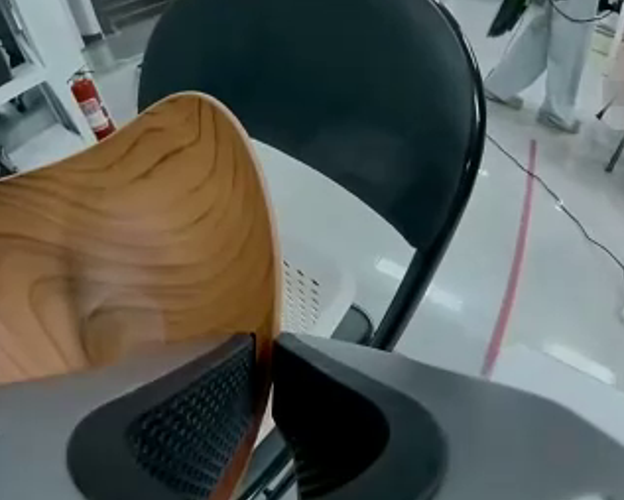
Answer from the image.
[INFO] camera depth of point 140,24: 2594 millimeters.
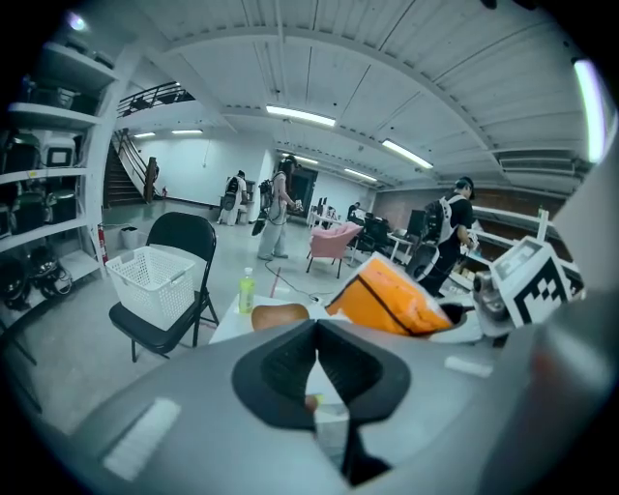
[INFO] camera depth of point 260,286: 1508 millimeters.
